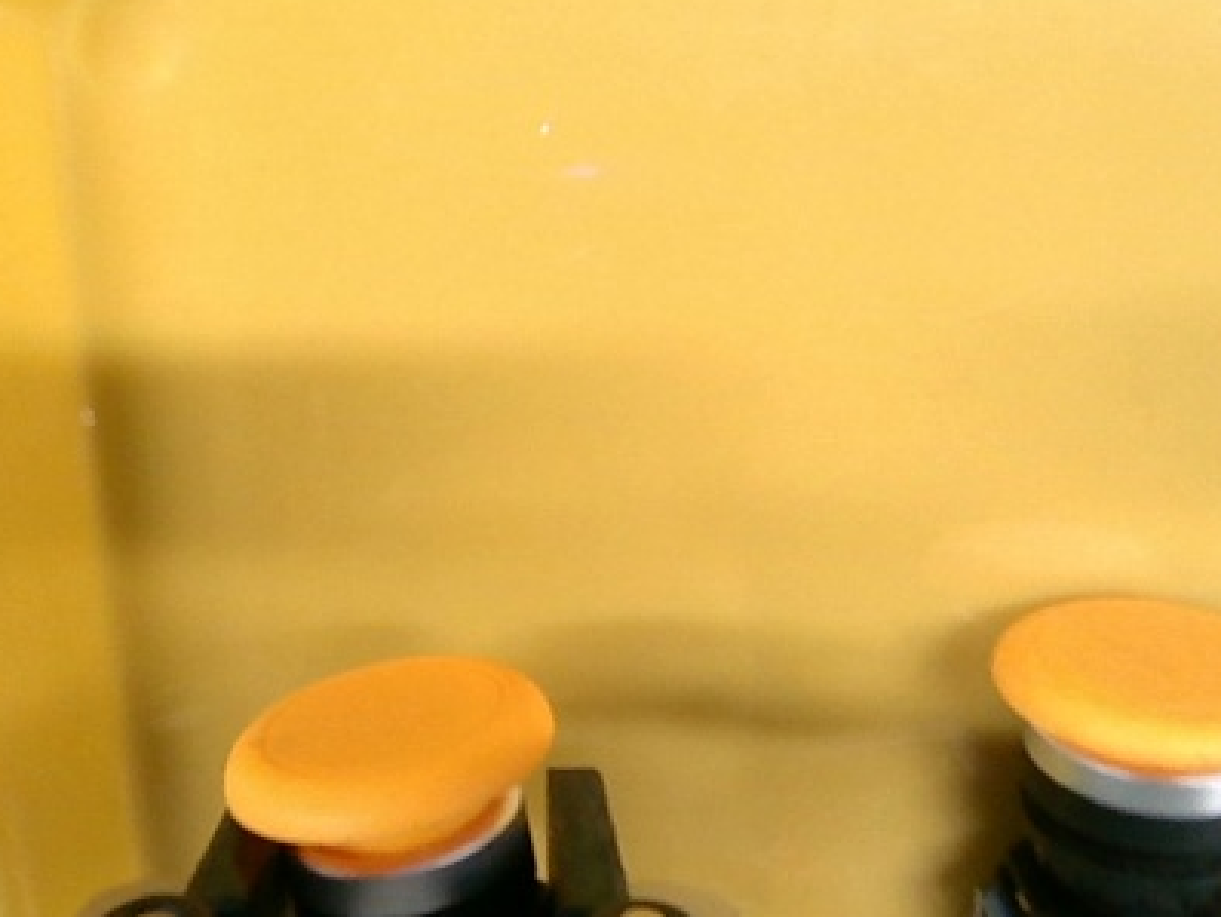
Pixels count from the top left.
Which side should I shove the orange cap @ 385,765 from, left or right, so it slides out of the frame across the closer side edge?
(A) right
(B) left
A
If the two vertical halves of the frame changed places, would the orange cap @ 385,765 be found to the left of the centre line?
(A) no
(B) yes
A
